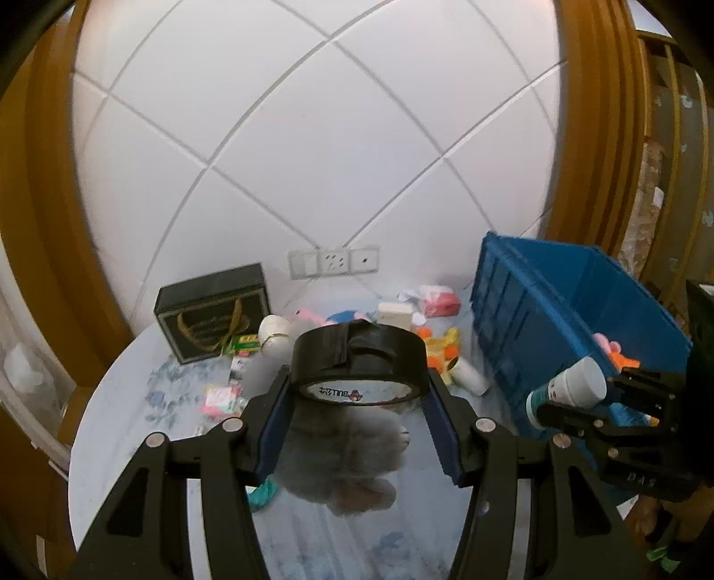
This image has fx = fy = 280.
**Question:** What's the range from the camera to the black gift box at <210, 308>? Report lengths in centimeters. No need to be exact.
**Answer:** 56 centimeters.

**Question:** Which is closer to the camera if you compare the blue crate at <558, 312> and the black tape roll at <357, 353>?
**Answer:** The black tape roll.

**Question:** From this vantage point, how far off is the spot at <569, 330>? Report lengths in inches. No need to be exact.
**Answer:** 12 inches.

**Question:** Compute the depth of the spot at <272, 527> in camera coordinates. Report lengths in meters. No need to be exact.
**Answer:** 0.33 meters.

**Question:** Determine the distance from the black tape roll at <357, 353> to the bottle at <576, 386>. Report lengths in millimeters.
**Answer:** 148 millimeters.

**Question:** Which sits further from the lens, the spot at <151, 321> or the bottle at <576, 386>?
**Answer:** The spot at <151, 321>.

